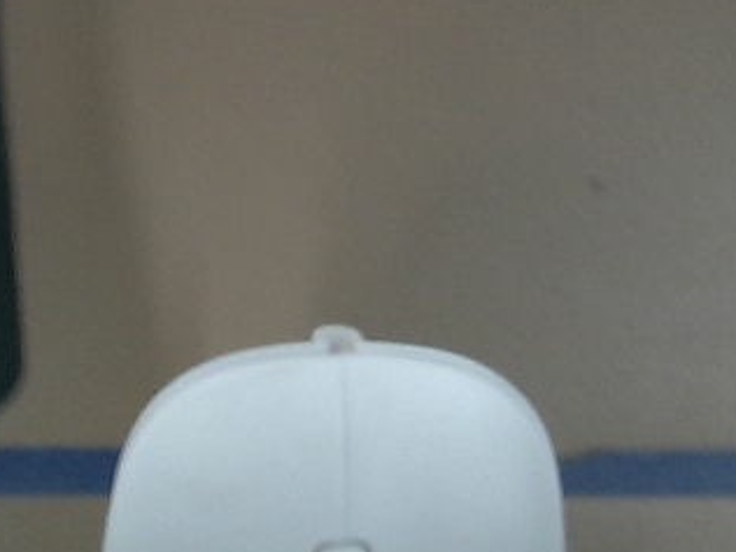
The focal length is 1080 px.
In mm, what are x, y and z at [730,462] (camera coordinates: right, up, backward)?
(72, -37, -226)

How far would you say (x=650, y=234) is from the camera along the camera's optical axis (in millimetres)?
216

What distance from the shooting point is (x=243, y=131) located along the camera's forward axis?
196mm

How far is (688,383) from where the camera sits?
0.22 meters

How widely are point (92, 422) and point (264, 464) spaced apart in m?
0.08

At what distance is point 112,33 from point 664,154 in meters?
0.10

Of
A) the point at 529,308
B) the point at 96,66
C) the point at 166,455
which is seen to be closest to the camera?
the point at 166,455

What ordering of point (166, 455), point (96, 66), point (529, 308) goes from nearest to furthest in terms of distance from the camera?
point (166, 455), point (96, 66), point (529, 308)

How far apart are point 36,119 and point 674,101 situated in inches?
4.65

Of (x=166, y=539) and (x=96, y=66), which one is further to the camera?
(x=96, y=66)

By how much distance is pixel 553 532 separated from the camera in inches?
5.45

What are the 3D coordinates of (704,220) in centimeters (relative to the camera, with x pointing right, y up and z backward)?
(6.4, 1.1, -21.8)

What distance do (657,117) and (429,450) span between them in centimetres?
10.5

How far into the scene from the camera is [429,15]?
7.90 inches

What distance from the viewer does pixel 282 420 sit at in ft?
0.42

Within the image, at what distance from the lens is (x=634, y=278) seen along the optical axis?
21.7 centimetres

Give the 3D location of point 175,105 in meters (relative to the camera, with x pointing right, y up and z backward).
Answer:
(-0.034, 0.031, -0.193)

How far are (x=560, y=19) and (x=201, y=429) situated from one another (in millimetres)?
115

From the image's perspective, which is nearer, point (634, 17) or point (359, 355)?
point (359, 355)

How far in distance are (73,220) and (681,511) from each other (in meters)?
0.13

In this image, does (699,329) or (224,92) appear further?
(699,329)

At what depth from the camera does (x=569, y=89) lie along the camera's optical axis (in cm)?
20.8

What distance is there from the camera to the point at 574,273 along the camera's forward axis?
0.21 meters
